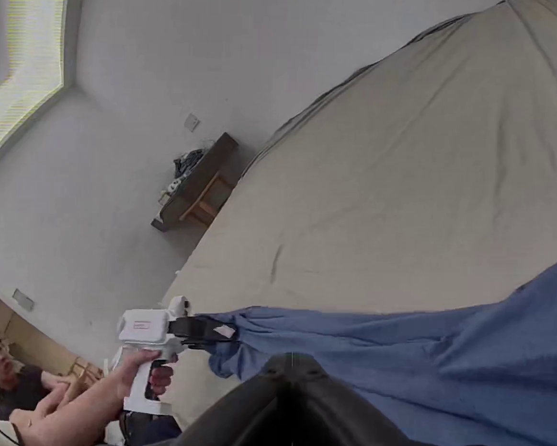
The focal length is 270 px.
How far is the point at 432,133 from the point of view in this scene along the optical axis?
44.6 cm

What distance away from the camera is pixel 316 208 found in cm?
60.3

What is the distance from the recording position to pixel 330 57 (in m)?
1.192

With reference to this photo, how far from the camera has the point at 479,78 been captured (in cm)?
42.7

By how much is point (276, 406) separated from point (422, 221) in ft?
1.107

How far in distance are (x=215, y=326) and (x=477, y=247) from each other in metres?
0.417

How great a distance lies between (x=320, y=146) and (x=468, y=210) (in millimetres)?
625

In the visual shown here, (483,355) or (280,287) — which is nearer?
(483,355)

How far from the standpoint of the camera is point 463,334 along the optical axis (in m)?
0.190

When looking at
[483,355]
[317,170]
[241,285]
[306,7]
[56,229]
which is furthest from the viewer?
[56,229]

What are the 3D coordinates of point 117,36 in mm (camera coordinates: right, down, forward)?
(-1168, -1361, 1458)

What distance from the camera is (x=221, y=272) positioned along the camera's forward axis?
805 mm

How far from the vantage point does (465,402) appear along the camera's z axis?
157 mm

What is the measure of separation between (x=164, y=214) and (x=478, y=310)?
212.1 centimetres

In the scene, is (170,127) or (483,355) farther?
(170,127)

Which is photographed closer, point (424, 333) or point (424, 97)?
point (424, 333)

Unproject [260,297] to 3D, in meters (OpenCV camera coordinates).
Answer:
(-0.037, 0.151, 0.538)

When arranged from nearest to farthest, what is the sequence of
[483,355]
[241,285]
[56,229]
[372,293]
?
[483,355] < [372,293] < [241,285] < [56,229]

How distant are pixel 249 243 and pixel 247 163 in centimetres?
142.7

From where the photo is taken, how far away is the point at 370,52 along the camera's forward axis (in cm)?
108.6

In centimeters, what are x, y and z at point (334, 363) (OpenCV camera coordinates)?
(6.6, 16.9, 29.5)

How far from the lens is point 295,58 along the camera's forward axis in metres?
1.266

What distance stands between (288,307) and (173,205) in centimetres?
159.4
